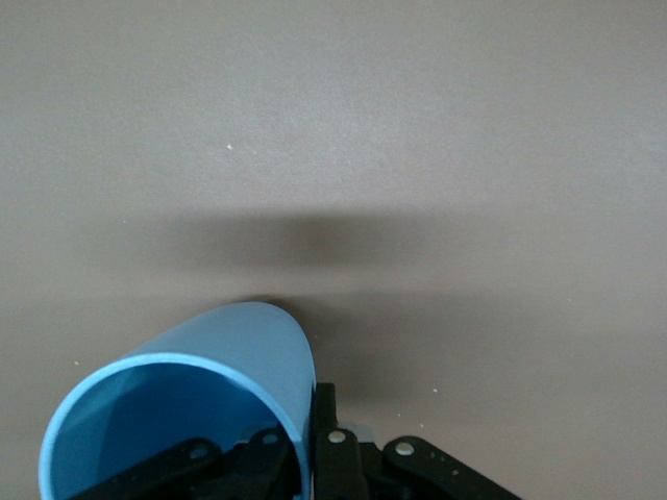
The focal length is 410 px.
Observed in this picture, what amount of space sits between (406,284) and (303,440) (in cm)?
12.7

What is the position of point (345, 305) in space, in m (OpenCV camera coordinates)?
(0.005, 0.029, 0.230)

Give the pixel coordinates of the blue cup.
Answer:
(224, 355)

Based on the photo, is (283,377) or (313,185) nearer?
(283,377)

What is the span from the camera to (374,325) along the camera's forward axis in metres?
0.23

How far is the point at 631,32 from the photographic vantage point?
0.688 ft

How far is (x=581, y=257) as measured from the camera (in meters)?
0.23

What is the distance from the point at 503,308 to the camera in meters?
0.23

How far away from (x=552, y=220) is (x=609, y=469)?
0.17 meters

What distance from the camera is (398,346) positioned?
23.5 centimetres

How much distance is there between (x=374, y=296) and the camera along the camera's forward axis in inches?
9.02

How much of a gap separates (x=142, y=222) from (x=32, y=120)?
7.3cm

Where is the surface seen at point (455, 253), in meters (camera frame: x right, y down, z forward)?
(0.067, -0.001, 0.227)

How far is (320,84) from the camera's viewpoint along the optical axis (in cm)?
20.8

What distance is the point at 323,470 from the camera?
0.319 feet

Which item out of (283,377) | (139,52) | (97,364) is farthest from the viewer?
(97,364)

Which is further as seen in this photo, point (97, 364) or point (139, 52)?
point (97, 364)

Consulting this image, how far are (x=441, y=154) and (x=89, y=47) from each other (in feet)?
0.62
